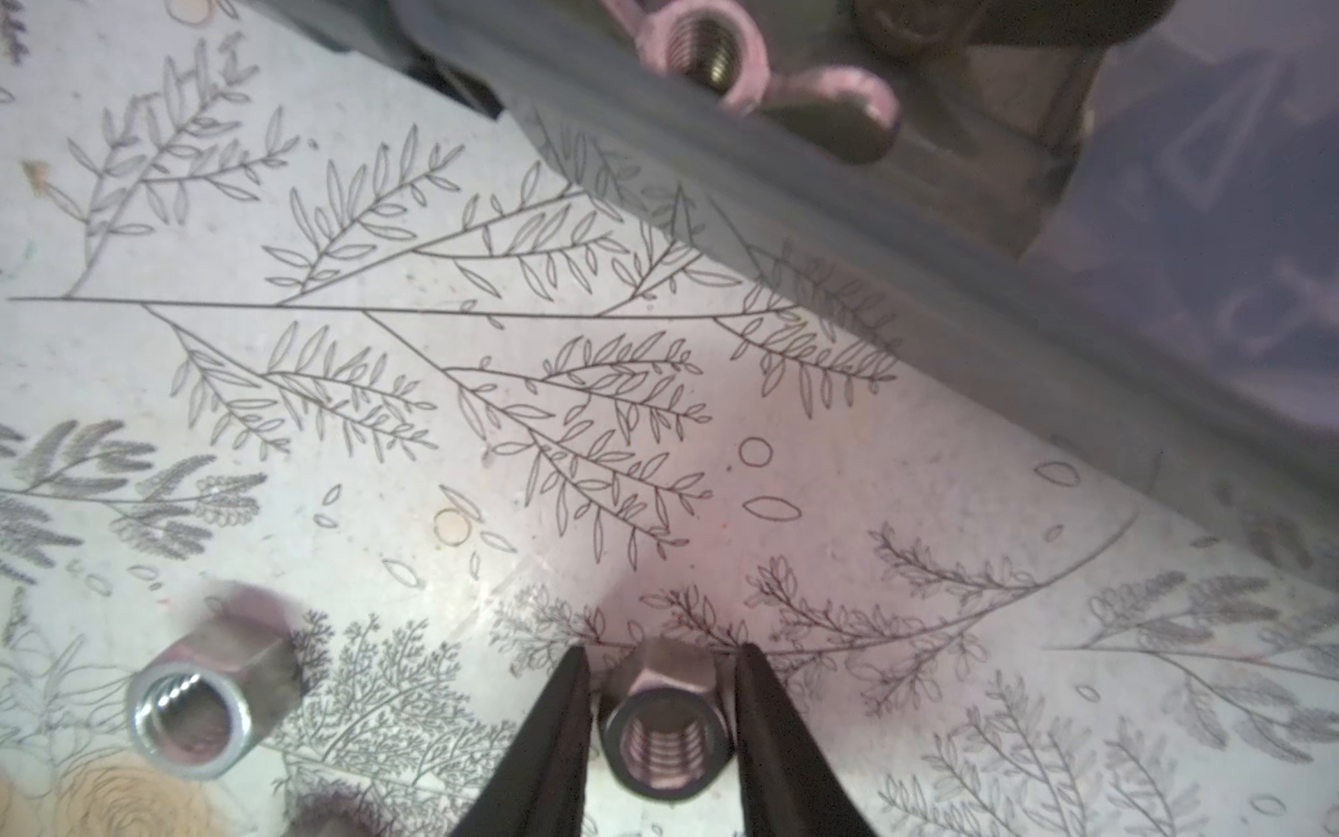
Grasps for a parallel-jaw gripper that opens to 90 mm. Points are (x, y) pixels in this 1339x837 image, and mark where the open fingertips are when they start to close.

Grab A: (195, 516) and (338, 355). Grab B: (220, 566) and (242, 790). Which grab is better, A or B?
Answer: B

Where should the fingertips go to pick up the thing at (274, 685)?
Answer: [[156, 588], [307, 771]]

